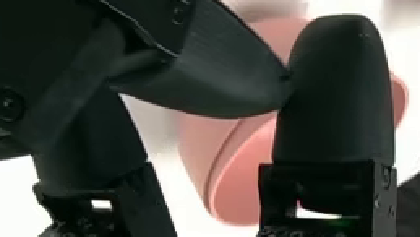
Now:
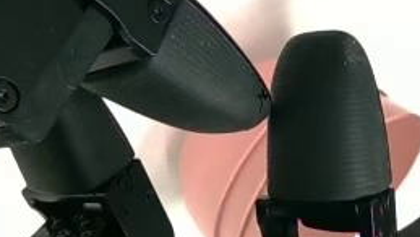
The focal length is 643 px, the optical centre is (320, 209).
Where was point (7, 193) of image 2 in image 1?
out of view
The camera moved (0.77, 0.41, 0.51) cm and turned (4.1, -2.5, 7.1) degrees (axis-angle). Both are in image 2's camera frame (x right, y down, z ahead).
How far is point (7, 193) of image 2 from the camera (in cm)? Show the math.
Same point in image 1: out of view, so can't triangulate
Estimated depth: about 27.4 cm
